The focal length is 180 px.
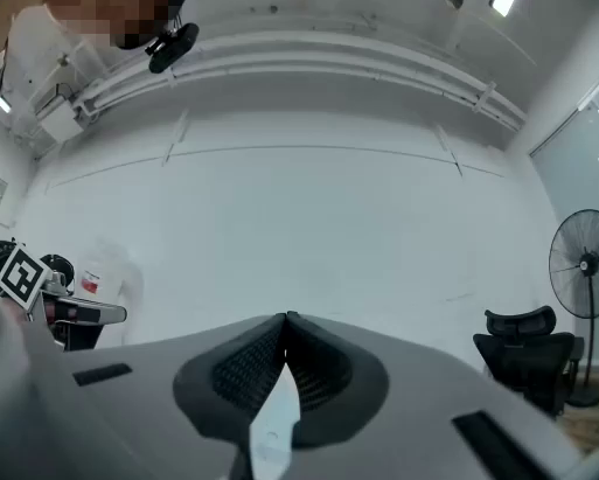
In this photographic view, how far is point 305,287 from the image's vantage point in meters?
0.869

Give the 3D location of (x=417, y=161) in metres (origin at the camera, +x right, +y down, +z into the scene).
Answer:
(0.923, -0.586, 1.148)

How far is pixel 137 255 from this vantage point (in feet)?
2.834

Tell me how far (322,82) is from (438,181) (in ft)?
4.825

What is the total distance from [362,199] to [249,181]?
71.1 cm

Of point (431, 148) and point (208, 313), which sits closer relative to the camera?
point (208, 313)

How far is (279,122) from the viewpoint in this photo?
3.968ft

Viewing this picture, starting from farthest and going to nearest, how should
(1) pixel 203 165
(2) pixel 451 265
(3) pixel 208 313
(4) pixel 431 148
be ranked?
(4) pixel 431 148, (1) pixel 203 165, (2) pixel 451 265, (3) pixel 208 313

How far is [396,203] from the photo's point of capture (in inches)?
40.42

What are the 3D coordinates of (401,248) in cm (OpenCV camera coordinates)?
(58.3, 5.4, 94.3)

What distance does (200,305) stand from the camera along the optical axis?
0.816 m

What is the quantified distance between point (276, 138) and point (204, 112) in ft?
2.701

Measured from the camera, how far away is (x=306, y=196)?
1.017 metres

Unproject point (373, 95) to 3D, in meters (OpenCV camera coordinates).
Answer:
(0.786, -1.477, 1.409)

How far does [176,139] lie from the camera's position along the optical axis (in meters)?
1.126

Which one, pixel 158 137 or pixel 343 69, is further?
pixel 158 137

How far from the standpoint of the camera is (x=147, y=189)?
0.998 metres

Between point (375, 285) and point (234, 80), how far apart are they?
7.187 ft

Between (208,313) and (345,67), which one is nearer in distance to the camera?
(208,313)

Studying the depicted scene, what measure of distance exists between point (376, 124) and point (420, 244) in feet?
3.476

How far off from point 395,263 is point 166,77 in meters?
2.167

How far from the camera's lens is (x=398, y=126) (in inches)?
50.14

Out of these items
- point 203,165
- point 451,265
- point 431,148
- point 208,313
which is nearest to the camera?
point 208,313
